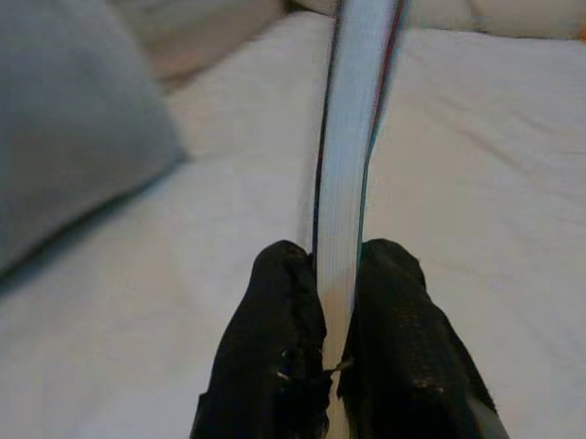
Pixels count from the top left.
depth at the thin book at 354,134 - 7 centimetres.
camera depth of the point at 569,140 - 54 centimetres.
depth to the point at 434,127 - 55 centimetres.
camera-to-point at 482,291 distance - 33 centimetres.
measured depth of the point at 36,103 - 28 centimetres.
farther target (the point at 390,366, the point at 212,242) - The point at 212,242.
